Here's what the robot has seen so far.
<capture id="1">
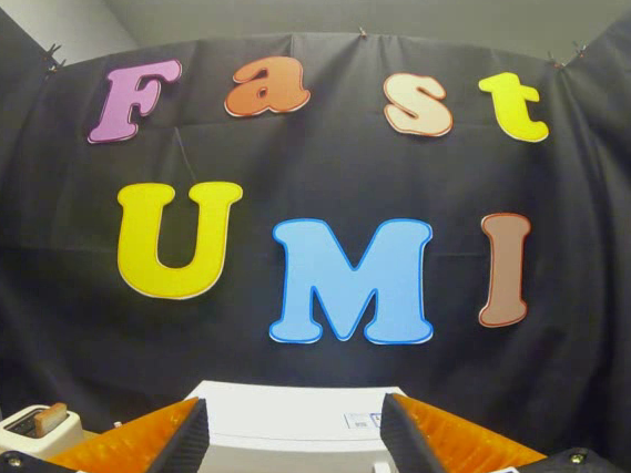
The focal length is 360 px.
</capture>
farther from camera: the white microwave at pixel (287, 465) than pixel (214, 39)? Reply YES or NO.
NO.

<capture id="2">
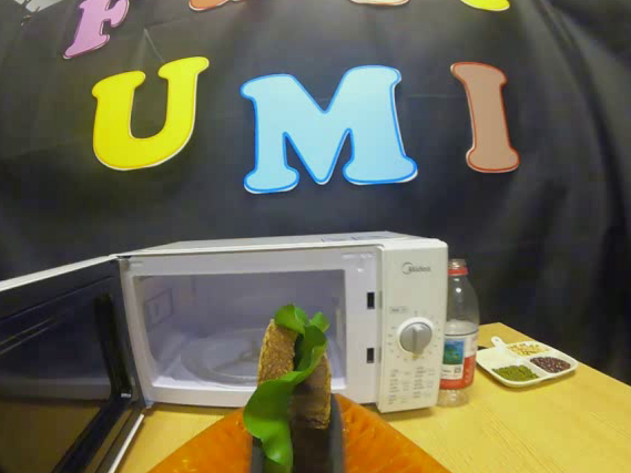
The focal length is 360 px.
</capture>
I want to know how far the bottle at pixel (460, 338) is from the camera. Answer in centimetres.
39.4 cm.

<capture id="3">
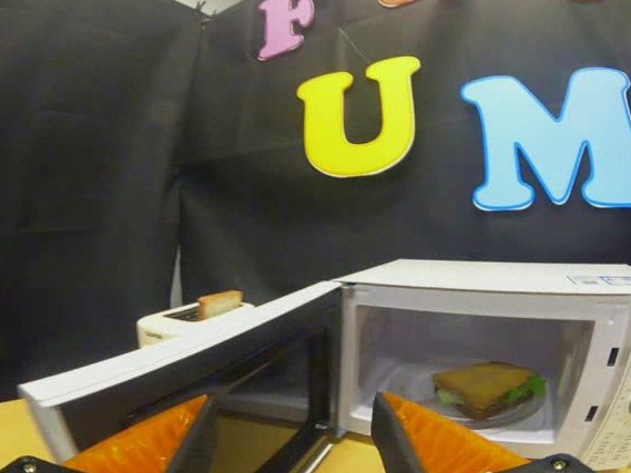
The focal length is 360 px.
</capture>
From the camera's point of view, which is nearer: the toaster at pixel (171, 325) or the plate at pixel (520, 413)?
The plate.

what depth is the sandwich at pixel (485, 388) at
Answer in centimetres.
36.4 cm.

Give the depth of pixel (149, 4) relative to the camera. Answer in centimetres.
93.6 cm.

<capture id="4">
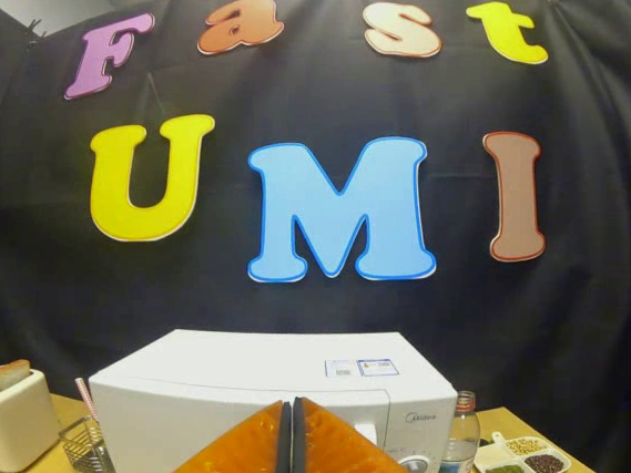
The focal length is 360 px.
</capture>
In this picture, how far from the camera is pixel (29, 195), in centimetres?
69.9 cm.

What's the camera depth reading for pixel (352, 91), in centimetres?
69.8 cm.

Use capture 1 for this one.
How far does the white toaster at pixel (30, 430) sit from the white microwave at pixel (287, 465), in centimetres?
45.9 cm.

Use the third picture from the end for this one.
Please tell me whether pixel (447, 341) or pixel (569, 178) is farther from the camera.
Pixel (569, 178).

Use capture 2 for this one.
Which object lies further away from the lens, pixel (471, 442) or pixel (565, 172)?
Pixel (565, 172).

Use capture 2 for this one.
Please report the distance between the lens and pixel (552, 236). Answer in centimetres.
69.6 cm.

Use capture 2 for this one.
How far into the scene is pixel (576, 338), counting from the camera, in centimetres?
66.8 cm.

